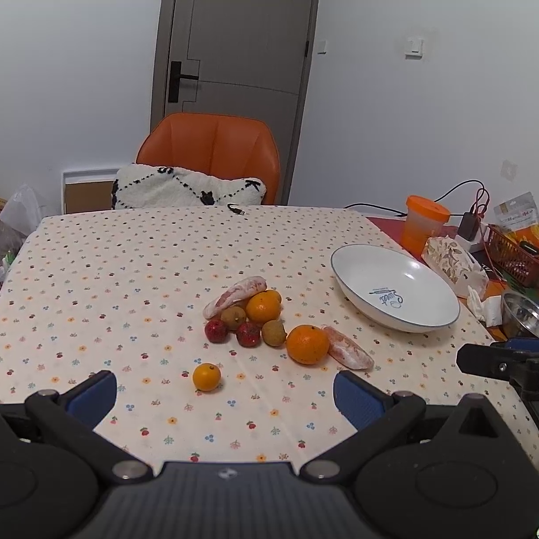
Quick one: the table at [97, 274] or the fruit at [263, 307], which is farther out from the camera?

The table is farther.

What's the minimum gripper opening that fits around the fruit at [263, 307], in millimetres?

About 40 millimetres across.

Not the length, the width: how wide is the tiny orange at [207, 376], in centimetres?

Close to 2.7 centimetres.

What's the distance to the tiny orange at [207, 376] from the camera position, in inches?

11.1 inches from the camera.

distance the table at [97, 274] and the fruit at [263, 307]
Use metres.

approx 0.229 metres

